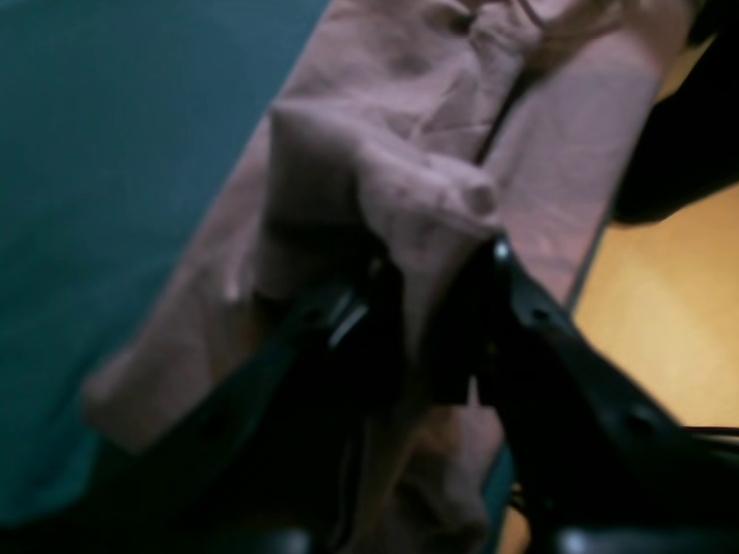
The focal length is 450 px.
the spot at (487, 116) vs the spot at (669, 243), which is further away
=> the spot at (669, 243)
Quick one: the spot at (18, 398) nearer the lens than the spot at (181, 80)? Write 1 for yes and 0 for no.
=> 1
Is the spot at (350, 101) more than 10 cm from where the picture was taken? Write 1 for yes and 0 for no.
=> 1
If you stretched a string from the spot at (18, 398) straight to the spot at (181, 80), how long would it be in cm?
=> 14.3 cm
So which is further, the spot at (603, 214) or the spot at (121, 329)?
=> the spot at (603, 214)
